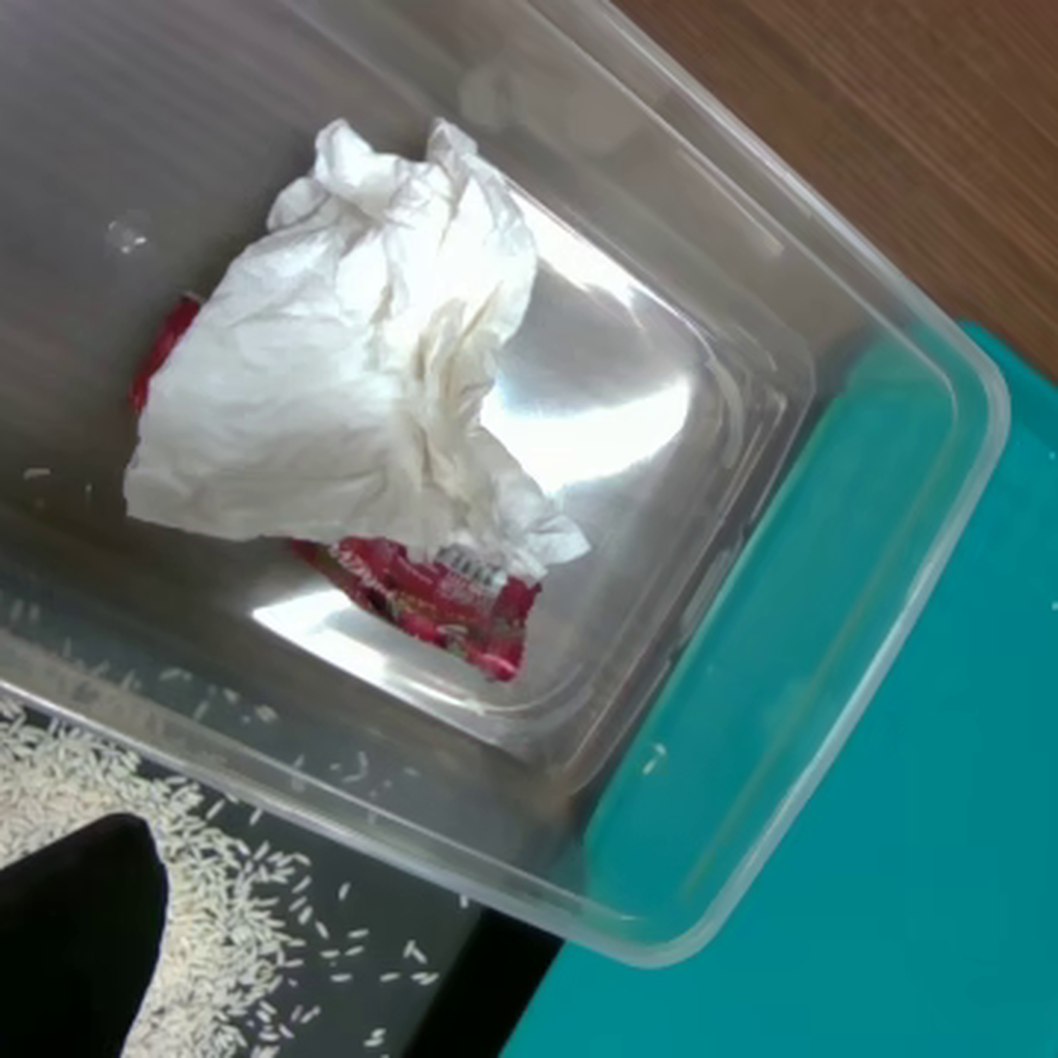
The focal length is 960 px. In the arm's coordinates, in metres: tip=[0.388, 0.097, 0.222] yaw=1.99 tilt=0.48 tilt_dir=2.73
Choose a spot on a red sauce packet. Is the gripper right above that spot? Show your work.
Red sauce packet: at (449, 599)
Spot straight below the gripper: (389, 564)
Error right in the image ≈ 0.017 m
Error up in the image ≈ -0.012 m
Image right, in the arm's axes = (cos(yaw), sin(yaw)) = (cos(1.99), sin(1.99)) = (-0.407, 0.913)
Image up, in the arm's axes = (-sin(yaw), cos(yaw)) = (-0.913, -0.407)
Move = error right * image right + error up * image up = 0.017 * (-0.407, 0.913) + (-0.012) * (-0.913, -0.407) = (0.004, 0.020) m
New position = tip + move = (0.388, 0.097) + (0.004, 0.020) = (0.392, 0.117) m
Distance to move = sqrt(0.004^2 + 0.020^2) = 0.02040 m
Lined up (within 0.02 m)? 0.02040 >= 0.02, so no
